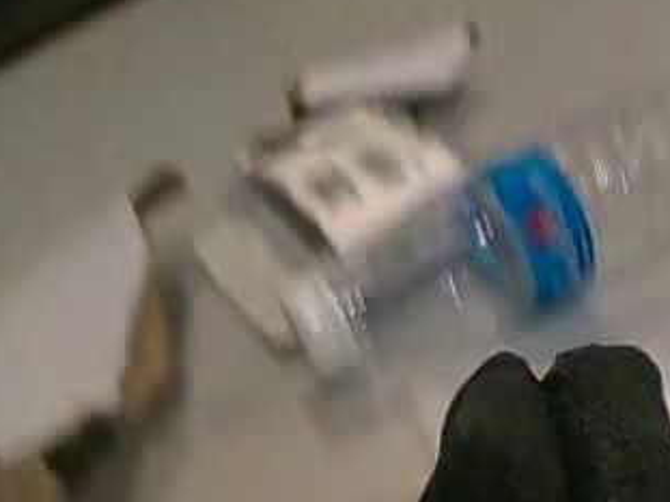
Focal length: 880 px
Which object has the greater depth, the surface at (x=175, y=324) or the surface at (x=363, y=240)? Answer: surface at (x=175, y=324)
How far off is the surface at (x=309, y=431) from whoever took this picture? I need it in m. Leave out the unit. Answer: 0.263
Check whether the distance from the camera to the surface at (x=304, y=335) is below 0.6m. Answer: Yes
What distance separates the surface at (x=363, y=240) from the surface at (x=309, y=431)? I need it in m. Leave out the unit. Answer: 0.065
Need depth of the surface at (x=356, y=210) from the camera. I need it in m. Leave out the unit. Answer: 0.301
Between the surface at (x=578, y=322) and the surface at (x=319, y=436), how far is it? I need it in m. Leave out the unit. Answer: 0.088
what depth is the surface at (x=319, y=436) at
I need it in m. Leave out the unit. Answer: 0.260
